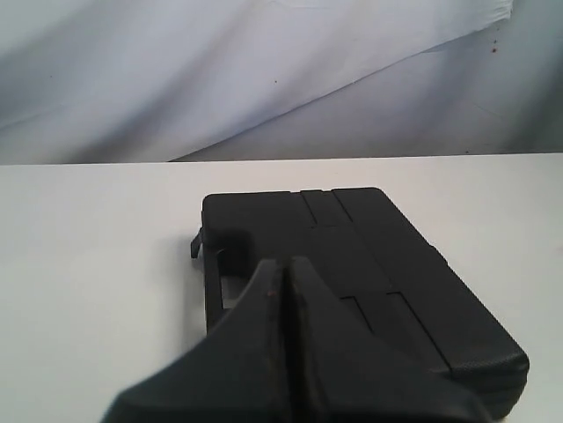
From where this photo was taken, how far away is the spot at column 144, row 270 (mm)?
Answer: The depth is 451 mm.
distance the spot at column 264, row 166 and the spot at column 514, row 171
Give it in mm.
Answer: Approximately 410 mm.
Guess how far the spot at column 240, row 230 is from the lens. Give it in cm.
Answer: Looks like 41.8 cm.
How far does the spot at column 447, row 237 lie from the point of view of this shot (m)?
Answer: I'd say 0.531 m.
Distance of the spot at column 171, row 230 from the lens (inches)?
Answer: Roughly 20.4 in.
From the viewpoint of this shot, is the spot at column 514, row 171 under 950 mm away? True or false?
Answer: True
